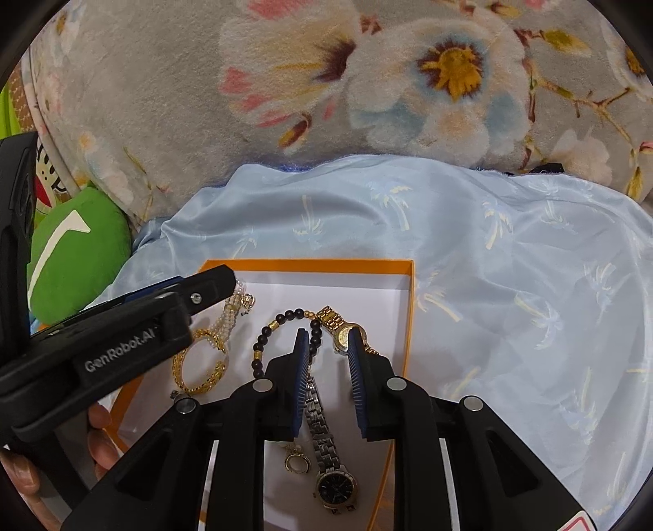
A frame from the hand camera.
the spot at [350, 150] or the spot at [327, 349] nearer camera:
the spot at [327, 349]
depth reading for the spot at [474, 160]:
0.248 meters
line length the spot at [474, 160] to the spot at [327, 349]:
0.273 meters
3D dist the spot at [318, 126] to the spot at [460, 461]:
0.312 meters
